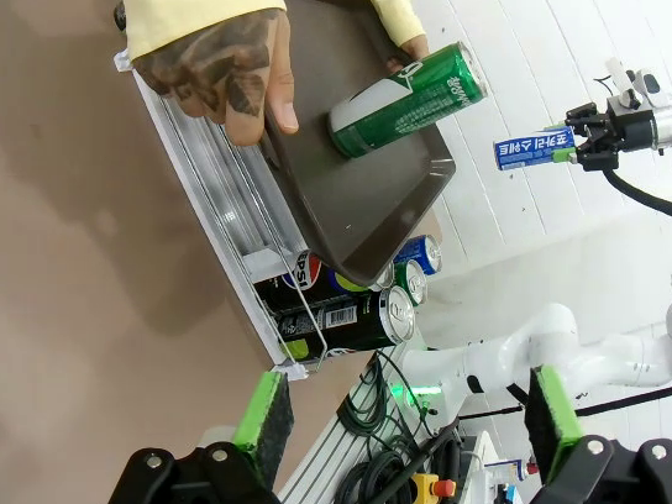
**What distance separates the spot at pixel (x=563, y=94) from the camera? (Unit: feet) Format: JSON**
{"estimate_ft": 5}

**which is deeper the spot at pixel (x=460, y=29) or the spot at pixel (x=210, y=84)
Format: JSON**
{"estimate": "spot at pixel (x=460, y=29)"}

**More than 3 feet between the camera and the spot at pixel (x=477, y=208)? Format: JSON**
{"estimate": true}

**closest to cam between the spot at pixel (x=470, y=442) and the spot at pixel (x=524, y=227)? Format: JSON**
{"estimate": "spot at pixel (x=470, y=442)"}

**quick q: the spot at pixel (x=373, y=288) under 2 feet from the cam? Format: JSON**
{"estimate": true}

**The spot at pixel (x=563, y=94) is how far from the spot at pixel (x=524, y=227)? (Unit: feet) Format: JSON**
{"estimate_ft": 2}

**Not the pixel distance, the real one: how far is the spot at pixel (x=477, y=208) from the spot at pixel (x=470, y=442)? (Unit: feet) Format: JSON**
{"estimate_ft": 4}

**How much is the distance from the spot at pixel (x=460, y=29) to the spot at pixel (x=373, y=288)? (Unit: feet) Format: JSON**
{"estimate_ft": 6}

